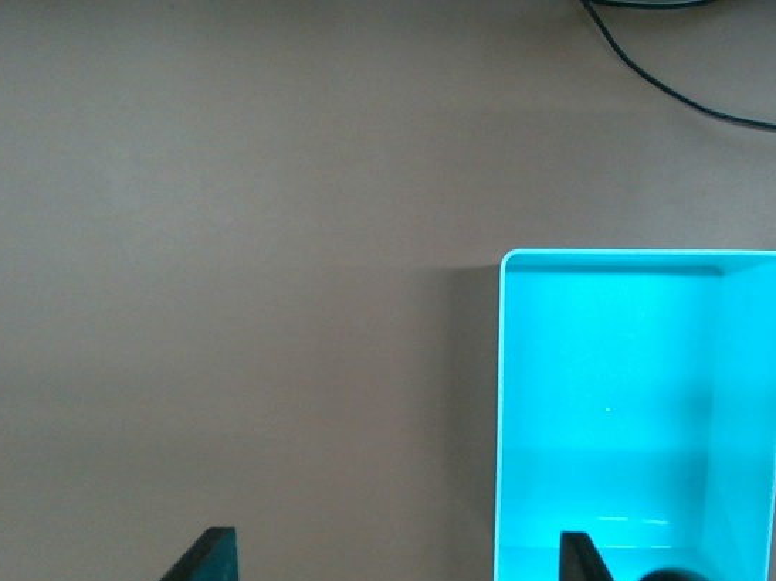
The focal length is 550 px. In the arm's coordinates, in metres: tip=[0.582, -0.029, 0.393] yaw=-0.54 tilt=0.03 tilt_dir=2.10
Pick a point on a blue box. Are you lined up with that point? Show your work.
Blue box: pixel (644, 357)
Where the gripper would land: (434, 361)
Gap right in the image ≈ 0.213 m
Gap up in the image ≈ 0.002 m
Image right, in the arm's axes = (cos(yaw), sin(yaw)) = (cos(-0.54), sin(-0.54)) = (0.858, -0.514)
Image up, in the arm's axes = (-sin(yaw), cos(yaw)) = (0.514, 0.858)
Move = gap right × image right + gap up × image up = 0.213 × (0.858, -0.514) + 0.002 × (0.514, 0.858) = (0.184, -0.108) m
New position = tip + move = (0.582, -0.029) + (0.184, -0.108) = (0.766, -0.137) m
Length of the move = √(0.184² + (-0.108)²) = 0.213 m
Lined up (within 0.02 m)? 0.213 ≥ 0.02, so no
